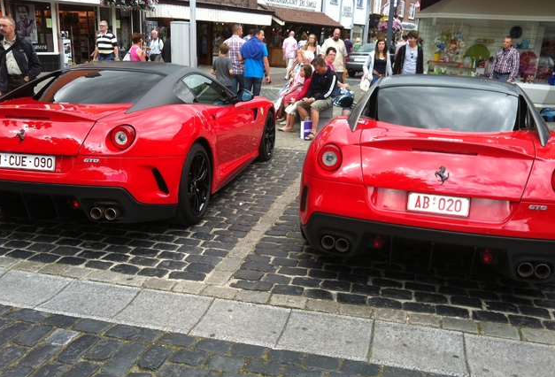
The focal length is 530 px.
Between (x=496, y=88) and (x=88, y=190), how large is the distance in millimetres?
3225

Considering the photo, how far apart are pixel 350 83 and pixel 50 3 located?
12.0m

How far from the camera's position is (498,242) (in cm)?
313

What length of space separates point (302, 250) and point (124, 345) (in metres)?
1.80

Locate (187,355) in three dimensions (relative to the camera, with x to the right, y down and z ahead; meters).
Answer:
(-0.48, 0.88, 2.79)

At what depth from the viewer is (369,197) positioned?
3.32 m

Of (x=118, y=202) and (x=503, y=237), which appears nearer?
(x=503, y=237)

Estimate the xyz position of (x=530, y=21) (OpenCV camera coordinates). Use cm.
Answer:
(665, -438, 1383)

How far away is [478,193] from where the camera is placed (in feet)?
10.3

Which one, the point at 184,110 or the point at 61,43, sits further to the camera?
the point at 61,43

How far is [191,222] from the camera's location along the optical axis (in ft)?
15.1

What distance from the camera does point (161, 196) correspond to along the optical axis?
13.4 ft

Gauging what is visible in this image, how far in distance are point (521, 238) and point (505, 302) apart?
63 cm

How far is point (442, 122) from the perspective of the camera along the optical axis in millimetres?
3876

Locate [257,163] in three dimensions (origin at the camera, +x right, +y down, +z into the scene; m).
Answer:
(-0.28, -0.35, 7.32)

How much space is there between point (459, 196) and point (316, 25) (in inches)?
1408

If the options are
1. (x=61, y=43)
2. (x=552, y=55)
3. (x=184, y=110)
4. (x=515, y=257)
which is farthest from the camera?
(x=61, y=43)

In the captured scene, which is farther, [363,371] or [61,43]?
[61,43]

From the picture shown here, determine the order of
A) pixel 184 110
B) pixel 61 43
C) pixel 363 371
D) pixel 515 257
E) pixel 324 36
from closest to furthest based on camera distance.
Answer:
pixel 363 371 < pixel 515 257 < pixel 184 110 < pixel 61 43 < pixel 324 36

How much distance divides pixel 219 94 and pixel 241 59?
219 inches

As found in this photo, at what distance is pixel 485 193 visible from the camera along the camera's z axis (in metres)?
3.12

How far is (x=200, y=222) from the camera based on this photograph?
4.85 meters

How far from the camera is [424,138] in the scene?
335 cm
